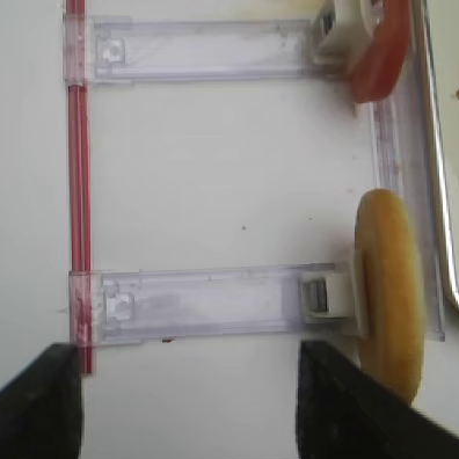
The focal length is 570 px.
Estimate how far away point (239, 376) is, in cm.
29.5
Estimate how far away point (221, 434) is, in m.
0.29
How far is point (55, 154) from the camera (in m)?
0.30
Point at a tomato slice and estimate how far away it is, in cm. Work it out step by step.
Position in the image: (374, 75)
Edges: (370, 46), (403, 61)
Size in the image = √((403 − 370)² + (61 − 46)²) = 36 px
Actual size ≈ 1.7 cm
Depth = focal length × actual size ÷ size in the image = 570 × 1.7 ÷ 36 = 26.9 cm
